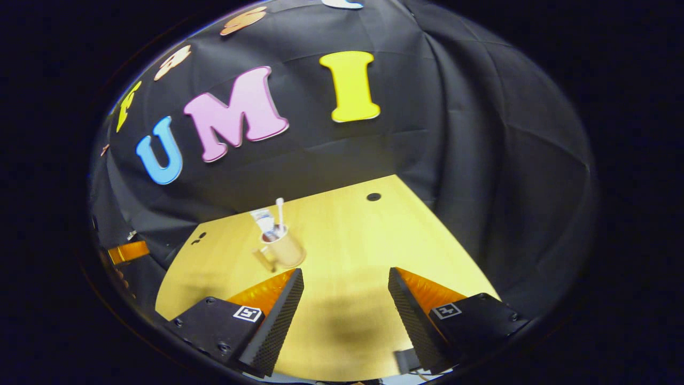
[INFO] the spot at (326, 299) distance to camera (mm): 297
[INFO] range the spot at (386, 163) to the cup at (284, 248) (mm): 536
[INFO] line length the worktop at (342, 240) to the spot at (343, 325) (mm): 264
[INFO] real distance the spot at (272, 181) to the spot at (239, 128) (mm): 279
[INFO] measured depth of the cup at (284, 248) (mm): 388
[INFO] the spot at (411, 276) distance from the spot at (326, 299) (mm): 261
